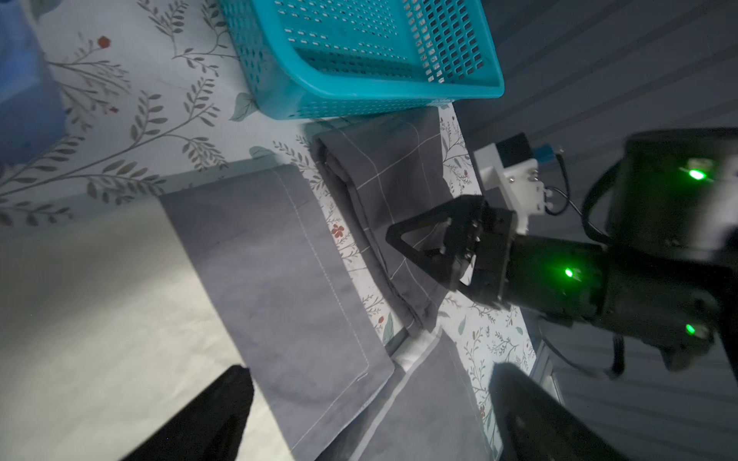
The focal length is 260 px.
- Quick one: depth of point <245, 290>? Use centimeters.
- Looking through the camera, point <245, 290> is about 18.1 cm away.
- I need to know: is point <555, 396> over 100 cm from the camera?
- Nope
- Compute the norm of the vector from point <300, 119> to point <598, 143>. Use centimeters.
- Taking depth into account, point <300, 119> and point <598, 143> are 44.8 cm apart.
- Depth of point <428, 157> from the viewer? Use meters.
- The range from the camera to point <428, 157> is 0.330 m.
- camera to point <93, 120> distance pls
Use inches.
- From the lens, point <93, 120> is about 6.4 in away.
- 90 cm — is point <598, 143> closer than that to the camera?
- Yep
